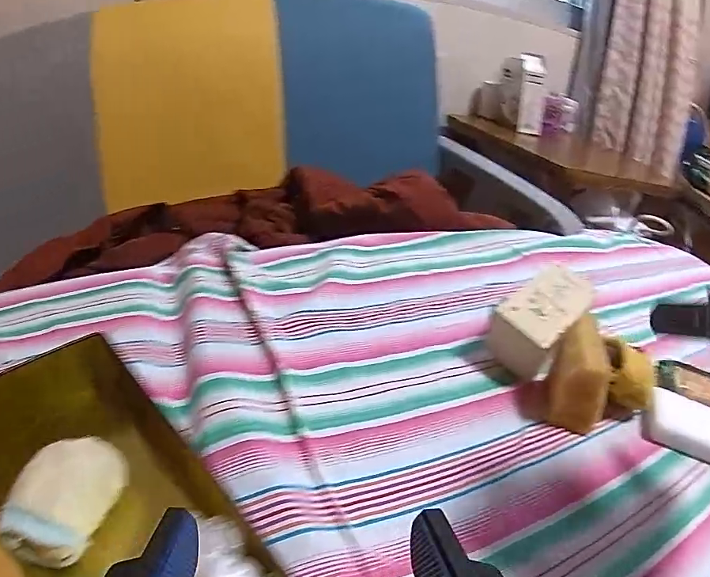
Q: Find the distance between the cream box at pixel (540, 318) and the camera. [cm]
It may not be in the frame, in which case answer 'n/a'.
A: 36.9 cm
